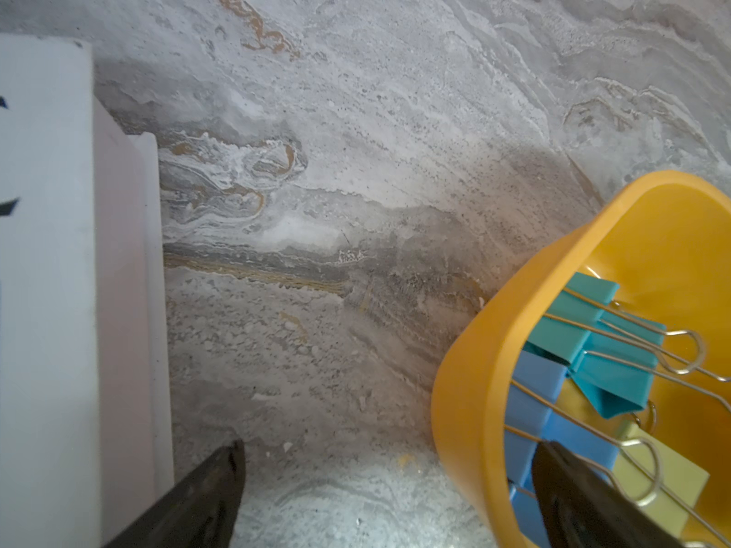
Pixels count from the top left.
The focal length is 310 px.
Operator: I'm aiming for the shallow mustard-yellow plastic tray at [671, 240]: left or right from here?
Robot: Looks like right.
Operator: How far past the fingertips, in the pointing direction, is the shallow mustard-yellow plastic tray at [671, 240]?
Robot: 6 cm forward.
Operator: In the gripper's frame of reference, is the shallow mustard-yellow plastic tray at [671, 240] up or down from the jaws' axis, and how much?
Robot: Go 4 cm up.
